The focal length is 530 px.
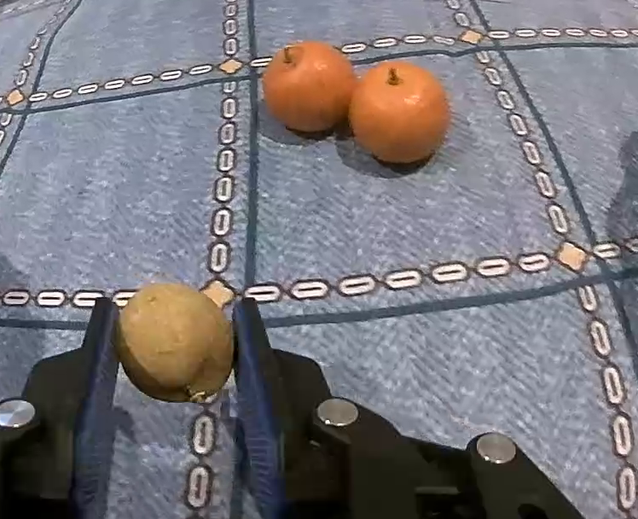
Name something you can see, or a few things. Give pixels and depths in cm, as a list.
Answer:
- small yellow-brown lemon-like fruit [175, 340]: 10.5 cm

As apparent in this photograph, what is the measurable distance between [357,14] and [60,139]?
0.559 feet

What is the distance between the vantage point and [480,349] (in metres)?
0.16

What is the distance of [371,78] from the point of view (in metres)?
0.19

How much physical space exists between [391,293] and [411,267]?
1.2cm

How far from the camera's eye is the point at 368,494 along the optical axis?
0.223 feet

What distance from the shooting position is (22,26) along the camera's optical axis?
0.970 feet

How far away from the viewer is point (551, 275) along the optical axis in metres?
0.17

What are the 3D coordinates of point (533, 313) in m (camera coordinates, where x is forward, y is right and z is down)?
(0.164, 0.072, 0.019)

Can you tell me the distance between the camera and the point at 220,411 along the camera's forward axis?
15.2 cm

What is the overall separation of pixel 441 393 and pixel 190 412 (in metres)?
0.07

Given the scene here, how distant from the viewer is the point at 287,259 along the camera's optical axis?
184 mm

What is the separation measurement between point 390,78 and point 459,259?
0.07 m

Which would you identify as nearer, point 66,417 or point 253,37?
point 66,417

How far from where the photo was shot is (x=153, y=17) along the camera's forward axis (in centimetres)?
27.5

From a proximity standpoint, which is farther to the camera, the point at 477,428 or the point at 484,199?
the point at 484,199

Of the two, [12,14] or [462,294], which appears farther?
[12,14]

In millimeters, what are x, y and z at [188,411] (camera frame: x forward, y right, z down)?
(153, -38, 47)
